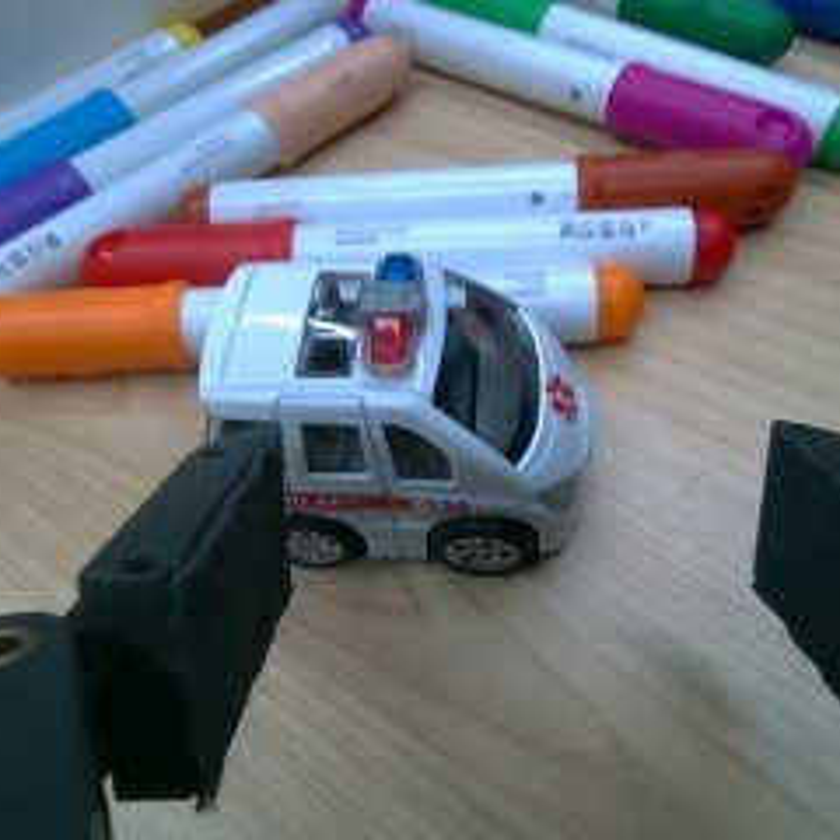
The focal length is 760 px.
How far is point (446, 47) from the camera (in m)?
0.201
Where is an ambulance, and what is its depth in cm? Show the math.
Position in the image: (418, 390)
Opposite edges: (211, 414), (589, 414)
Size in pixels = 589 - 211 = 378 px
Actual size ≈ 5.8 cm
Distance from the camera = focal length * actual size / size in pixels = 760 * 5.8 / 378 = 11.7 cm
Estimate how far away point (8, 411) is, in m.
0.154
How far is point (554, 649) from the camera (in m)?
0.120
